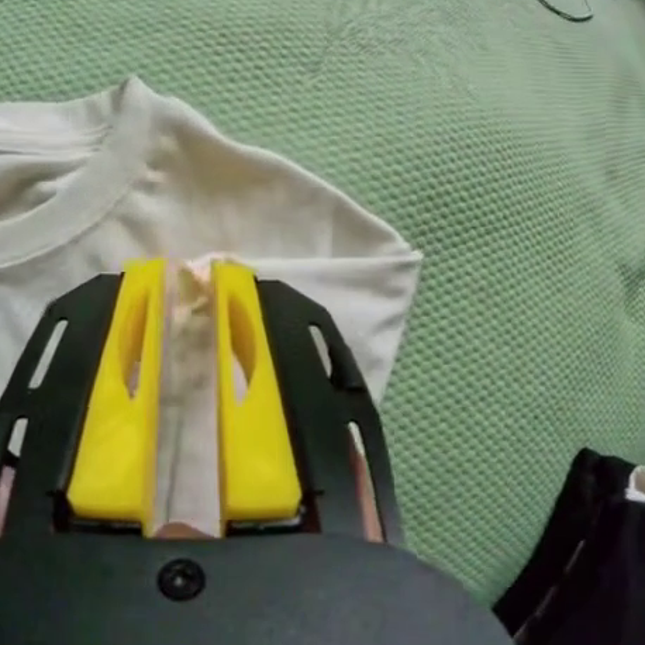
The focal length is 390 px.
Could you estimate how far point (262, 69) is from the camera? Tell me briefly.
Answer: 23 centimeters from the camera.
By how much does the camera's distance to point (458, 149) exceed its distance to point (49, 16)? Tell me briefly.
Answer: Around 12 centimeters, I think.
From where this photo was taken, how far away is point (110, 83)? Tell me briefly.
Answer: The camera is 19 centimeters from point (110, 83).
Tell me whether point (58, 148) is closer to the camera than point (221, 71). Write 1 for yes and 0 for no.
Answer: 1
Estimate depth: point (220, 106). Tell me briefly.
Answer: It's about 22 centimeters away.
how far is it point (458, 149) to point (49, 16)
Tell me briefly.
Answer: About 33 centimeters.
